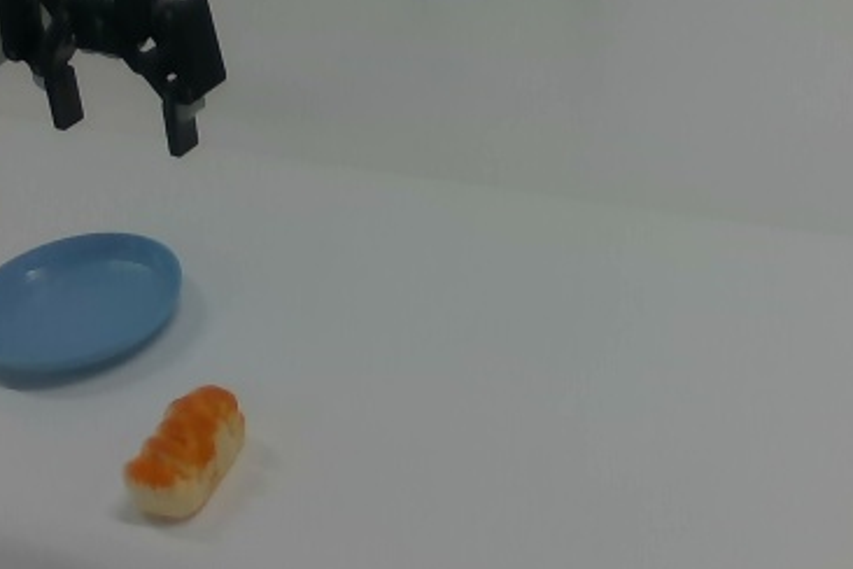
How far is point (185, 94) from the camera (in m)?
0.824
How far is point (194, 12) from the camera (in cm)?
80.8
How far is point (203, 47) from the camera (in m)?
0.817
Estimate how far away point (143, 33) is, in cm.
82.6
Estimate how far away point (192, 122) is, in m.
0.848
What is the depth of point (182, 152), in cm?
85.8
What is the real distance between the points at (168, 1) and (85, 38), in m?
0.074
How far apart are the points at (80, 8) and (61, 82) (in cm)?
7.1
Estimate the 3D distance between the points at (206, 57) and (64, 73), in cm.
11.4
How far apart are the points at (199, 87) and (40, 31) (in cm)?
13.7
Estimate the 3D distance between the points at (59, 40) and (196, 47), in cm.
9.5
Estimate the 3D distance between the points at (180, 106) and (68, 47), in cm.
8.8
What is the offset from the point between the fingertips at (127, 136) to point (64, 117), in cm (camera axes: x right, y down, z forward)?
-4.2, -1.3, 1.1
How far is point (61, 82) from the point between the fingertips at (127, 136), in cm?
5.3
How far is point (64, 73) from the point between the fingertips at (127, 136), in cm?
5.6
